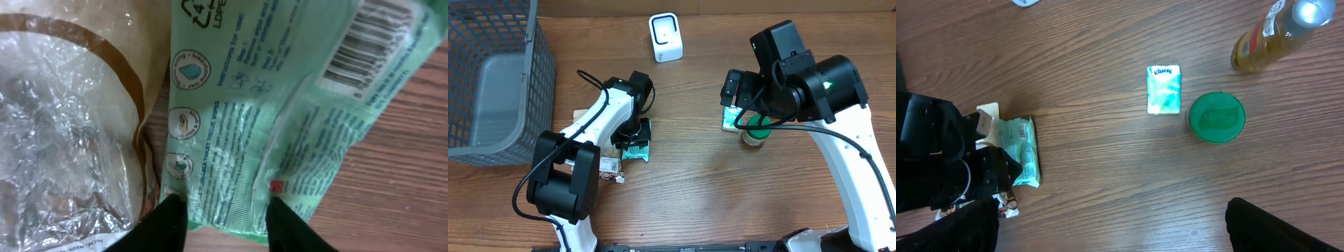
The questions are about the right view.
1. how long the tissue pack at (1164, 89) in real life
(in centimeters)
7.4 cm
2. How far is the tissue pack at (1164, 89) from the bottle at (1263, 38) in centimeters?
14.3 cm
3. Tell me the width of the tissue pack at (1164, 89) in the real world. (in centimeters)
5.1 cm
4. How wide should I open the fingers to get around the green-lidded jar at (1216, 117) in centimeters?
6.9 cm
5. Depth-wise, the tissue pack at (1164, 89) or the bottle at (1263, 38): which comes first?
the bottle
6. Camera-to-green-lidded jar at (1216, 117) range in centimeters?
28.3 cm
